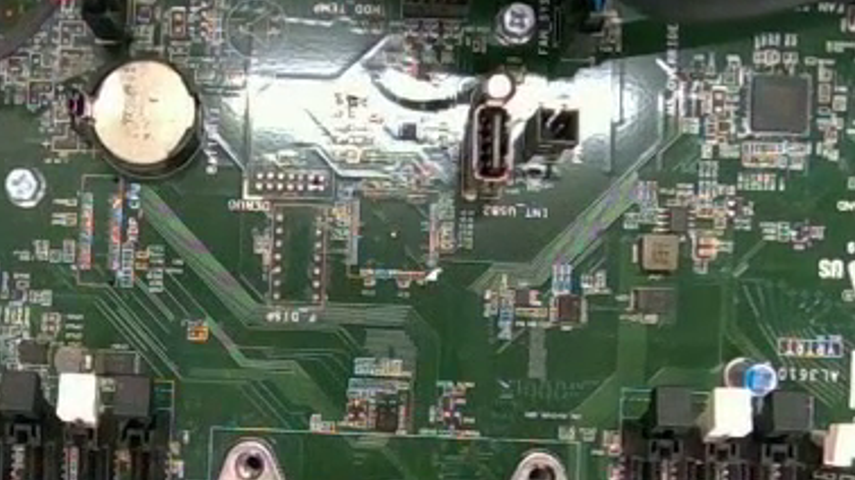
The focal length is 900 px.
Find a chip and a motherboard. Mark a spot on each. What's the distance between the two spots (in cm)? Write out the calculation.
Chip: pixel (779, 100), depth ≈ 17.3 cm
Motherboard: pixel (372, 304), depth ≈ 17.4 cm
Offset across the image ≈ 8.9 cm
Depth offset = 17.4 − 17.3 = 0.1 cm
Total distance = √(offset across the image² + depth offset²) = √(8.9² + 0.1²) = 8.9 cm
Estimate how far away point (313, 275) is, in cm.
17.4
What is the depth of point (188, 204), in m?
0.174
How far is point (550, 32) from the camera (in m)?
0.174
